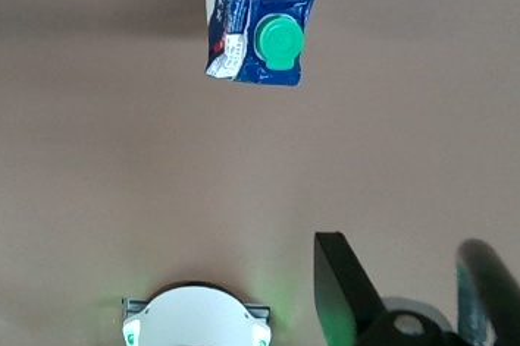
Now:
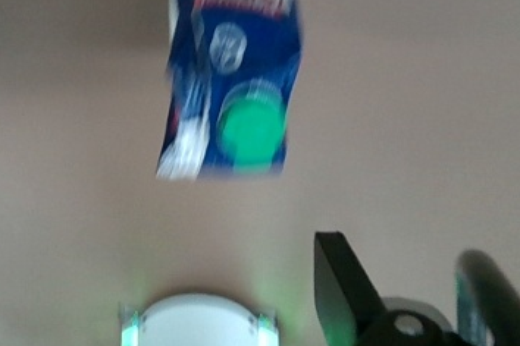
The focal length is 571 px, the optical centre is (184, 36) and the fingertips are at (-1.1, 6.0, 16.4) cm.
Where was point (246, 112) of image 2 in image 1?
[275, 28]
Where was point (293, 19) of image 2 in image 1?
out of view
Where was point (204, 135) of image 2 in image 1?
[244, 45]
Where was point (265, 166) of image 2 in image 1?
[286, 78]
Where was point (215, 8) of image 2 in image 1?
out of view
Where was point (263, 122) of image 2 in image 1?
[287, 38]
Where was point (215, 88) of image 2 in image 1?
[254, 8]
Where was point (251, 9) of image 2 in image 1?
out of view
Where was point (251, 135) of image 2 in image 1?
[278, 47]
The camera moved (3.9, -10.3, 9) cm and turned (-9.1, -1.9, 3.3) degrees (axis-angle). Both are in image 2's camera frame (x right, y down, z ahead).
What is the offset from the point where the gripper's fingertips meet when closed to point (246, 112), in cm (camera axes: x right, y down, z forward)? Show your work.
Same point in image 1: (275, 28)
Lens distortion: small
Without the rotation = (275, 28) rotated by (9.1, 1.9, -3.3) degrees = (293, -70)
Parallax in y = -70 − 112 = -182 px
Pixels from centre = -70 − 36 = -106 px
Depth = (focal length × move down − pixels from centre × move ahead) ÷ parallax = (571 × (-10.3) − (-106) × 9) ÷ (-182) = (-5881.3 − (-954)) ÷ (-182) = -4927.3 ÷ (-182) = 27.1 cm
Right of the camera = (x − centre x) × depth ÷ focal length = (246 − 184) × 27.1 ÷ 571 = 2.9 cm
Down from the camera = (y − centre y) × depth ÷ focal length = (112 − 36) × 27.1 ÷ 571 = 3.6 cm
Offset = (right, down, depth) − fingertips = (2.9, 3.6, 27.1) − (-1.1, 6.0, 16.4) = (4.0, -2.4, 10.7) cm
Between the fingers? no
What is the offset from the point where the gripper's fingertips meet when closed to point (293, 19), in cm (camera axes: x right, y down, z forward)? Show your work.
Same point in image 1: out of view, so can't triangulate
Depth ≈ 28.8 cm
Right of the camera = (x − centre x) × depth ÷ focal length = (293 − 184) × 28.8 ÷ 571 = 5.5 cm
Down from the camera = (y − centre y) × depth ÷ focal length = (19 − 36) × 28.8 ÷ 571 = -0.9 cm
Offset = (right, down, depth) − fingertips = (5.5, -0.9, 28.8) − (-1.1, 6.0, 16.4) = (6.6, -6.9, 12.4) cm
Between the fingers? no
